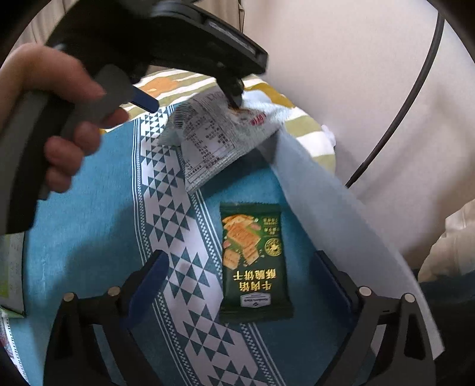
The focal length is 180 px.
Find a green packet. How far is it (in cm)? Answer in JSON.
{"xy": [255, 264], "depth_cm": 12.9}
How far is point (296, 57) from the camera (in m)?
0.584
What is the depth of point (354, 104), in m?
0.461
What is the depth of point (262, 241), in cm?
13.9
